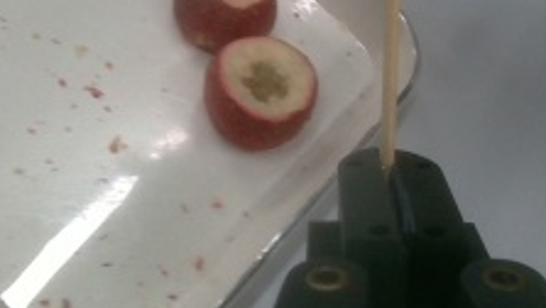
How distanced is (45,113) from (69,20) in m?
0.031

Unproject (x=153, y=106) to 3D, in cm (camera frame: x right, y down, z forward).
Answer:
(-3.3, -1.3, 15.2)

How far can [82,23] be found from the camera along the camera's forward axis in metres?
0.157

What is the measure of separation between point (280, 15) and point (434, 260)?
125mm

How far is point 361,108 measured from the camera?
17.4 centimetres

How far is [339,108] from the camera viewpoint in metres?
0.172

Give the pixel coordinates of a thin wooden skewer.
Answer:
(392, 3)

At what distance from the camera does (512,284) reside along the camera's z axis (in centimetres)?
6.5

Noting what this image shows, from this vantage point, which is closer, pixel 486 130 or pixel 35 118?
pixel 35 118

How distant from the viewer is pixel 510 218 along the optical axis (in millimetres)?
177

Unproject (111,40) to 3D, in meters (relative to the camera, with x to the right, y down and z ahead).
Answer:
(-0.045, -0.032, 0.158)

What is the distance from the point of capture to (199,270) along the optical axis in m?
0.135

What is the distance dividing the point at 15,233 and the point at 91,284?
0.067ft

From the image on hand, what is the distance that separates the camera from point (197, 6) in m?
0.154

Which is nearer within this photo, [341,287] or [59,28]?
[341,287]

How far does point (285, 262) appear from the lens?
0.473 feet

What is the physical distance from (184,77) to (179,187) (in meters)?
0.035

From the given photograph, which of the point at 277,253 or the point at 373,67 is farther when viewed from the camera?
the point at 373,67
